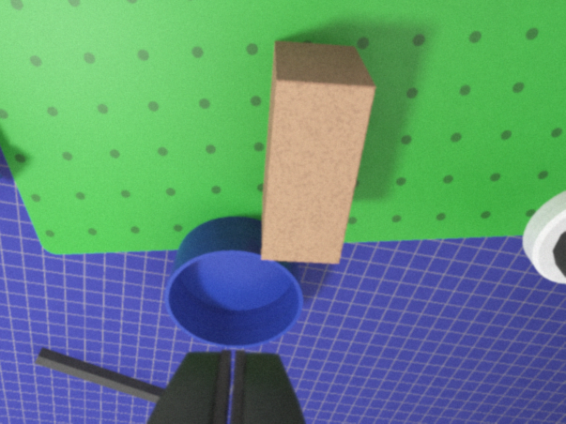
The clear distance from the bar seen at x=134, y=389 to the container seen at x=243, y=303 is 143 mm.
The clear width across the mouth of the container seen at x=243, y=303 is 102 mm.
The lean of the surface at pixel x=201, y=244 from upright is 2°.
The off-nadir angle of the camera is 36°.
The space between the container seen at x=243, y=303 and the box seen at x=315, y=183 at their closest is 18 mm.
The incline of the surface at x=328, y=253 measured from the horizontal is 0°.
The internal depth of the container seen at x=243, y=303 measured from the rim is 38 mm.
